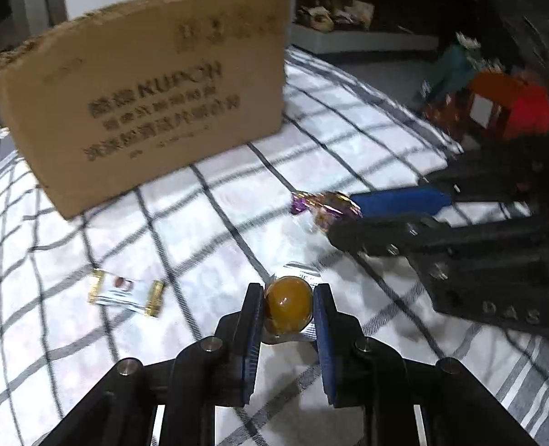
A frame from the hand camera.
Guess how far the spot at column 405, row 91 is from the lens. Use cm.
197.2 cm.
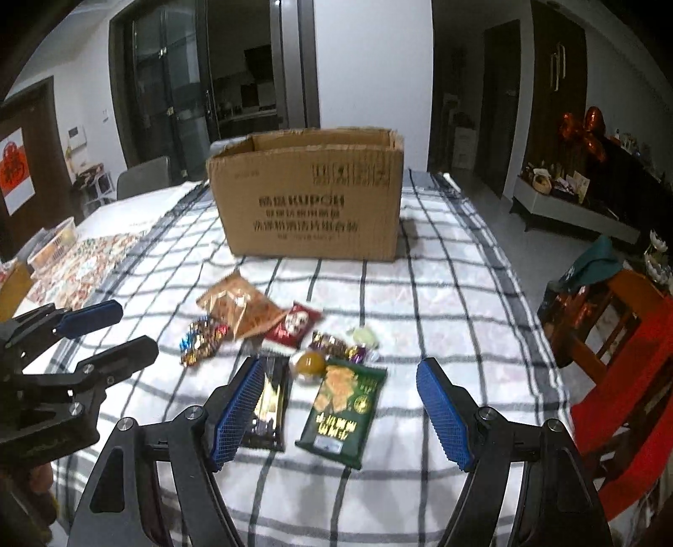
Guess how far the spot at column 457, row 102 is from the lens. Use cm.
248.6 cm.
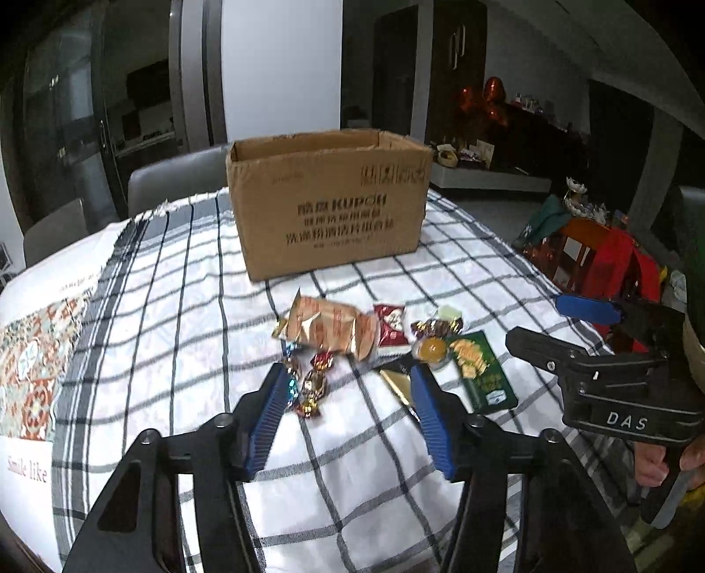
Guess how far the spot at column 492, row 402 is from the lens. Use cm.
19.9 cm.
